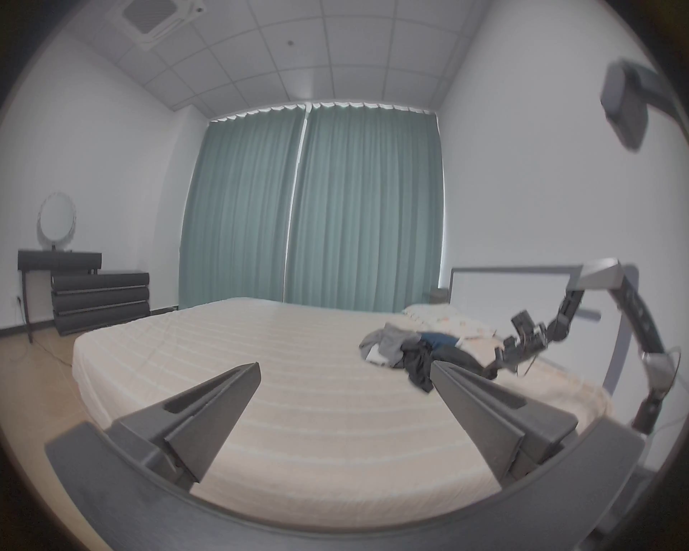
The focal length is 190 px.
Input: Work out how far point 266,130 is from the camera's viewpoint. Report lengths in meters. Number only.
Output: 1.96
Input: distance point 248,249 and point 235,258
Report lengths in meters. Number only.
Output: 0.21
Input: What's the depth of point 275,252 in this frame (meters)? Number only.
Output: 2.00
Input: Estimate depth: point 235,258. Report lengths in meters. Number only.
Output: 2.03
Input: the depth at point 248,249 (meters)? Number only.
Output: 2.02
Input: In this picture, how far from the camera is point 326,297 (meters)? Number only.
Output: 1.99
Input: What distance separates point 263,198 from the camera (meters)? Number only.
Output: 1.99
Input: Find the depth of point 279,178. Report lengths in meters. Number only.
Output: 1.97
